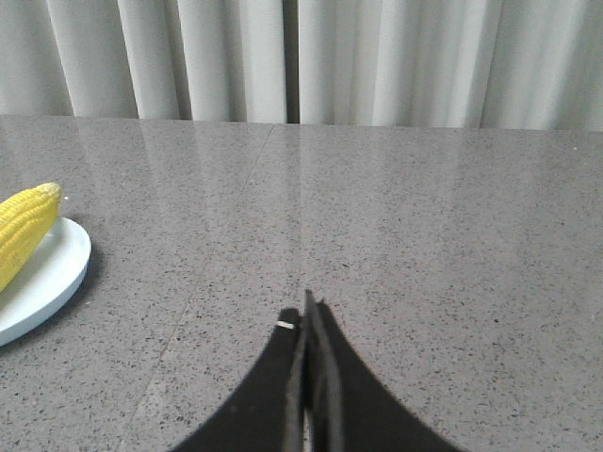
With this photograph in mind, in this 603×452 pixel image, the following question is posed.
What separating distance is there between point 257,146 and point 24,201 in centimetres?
31.1

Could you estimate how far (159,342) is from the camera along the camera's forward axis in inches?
13.18

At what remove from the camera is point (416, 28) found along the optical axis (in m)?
0.657

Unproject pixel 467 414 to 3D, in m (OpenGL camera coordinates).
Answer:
(0.102, -0.121, -0.283)

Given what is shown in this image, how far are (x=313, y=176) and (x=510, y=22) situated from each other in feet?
1.163

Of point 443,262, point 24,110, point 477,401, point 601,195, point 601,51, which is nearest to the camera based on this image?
point 477,401

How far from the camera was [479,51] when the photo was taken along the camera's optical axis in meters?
0.649

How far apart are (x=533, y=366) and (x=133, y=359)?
10.68 inches

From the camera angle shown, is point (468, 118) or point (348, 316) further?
point (468, 118)

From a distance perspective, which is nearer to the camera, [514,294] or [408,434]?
[408,434]

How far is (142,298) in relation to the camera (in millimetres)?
375

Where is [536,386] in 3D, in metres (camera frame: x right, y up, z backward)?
(0.152, -0.110, -0.299)

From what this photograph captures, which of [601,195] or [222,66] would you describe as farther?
[222,66]

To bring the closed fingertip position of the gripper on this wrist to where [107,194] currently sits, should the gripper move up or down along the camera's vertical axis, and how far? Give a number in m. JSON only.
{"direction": "up", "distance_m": 0.056}

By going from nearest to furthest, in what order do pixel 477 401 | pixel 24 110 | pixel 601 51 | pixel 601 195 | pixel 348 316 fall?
pixel 477 401, pixel 348 316, pixel 601 195, pixel 601 51, pixel 24 110

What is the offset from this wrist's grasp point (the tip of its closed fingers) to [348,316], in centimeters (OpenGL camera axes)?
(3.5, -4.6, -23.8)

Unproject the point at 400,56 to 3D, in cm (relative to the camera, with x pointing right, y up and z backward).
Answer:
(14.7, 22.7, -66.8)

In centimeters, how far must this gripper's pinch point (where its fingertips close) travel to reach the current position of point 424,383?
21.6

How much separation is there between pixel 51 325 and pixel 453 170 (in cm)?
45.7

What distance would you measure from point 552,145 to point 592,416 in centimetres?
45.2

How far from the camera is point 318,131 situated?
69.7cm

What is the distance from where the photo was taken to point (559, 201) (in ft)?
1.654

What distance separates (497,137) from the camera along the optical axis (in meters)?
0.669

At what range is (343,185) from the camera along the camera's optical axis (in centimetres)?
54.6

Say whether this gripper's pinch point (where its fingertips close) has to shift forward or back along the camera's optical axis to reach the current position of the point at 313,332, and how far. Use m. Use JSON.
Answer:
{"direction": "back", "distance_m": 0.020}

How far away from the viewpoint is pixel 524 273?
0.399 meters

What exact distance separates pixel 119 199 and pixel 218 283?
0.656 ft
